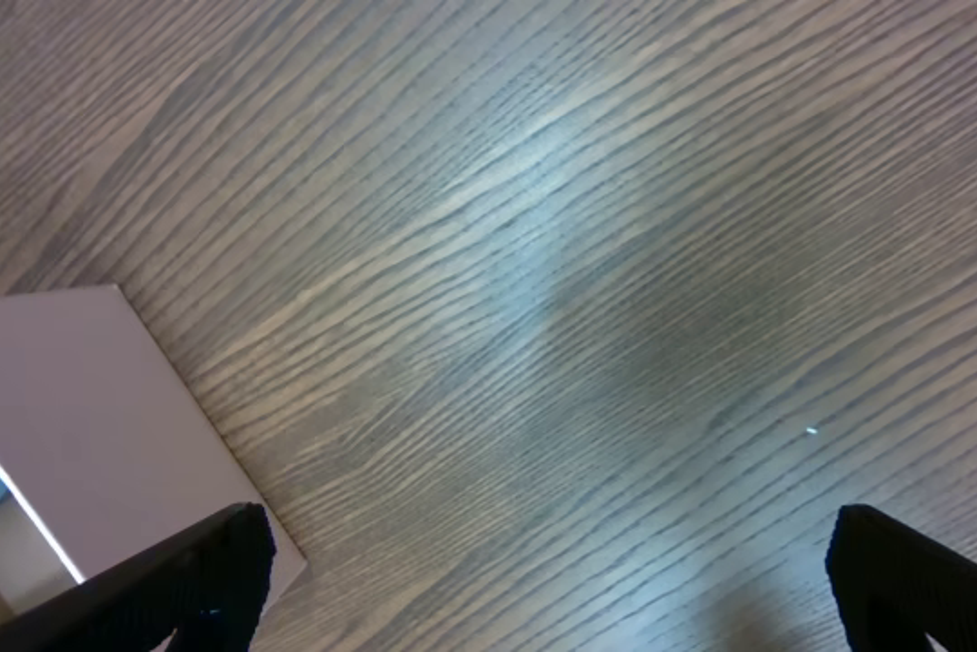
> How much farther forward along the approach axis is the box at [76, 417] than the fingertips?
Something like 13.8 centimetres.
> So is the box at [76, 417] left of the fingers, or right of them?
Left!
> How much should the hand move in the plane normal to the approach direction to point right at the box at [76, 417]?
Move 20.2 centimetres to the left and 7.0 centimetres down.
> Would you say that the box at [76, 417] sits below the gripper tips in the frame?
No.
